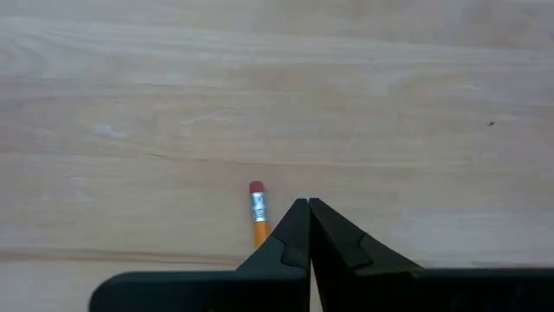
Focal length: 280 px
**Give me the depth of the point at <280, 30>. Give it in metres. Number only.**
0.191

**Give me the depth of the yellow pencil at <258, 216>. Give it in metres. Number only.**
0.138

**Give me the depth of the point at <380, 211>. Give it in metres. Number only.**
0.144

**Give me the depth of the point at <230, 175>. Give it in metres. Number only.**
0.149

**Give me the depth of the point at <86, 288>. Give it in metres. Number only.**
0.125

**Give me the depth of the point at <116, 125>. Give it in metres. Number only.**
0.158

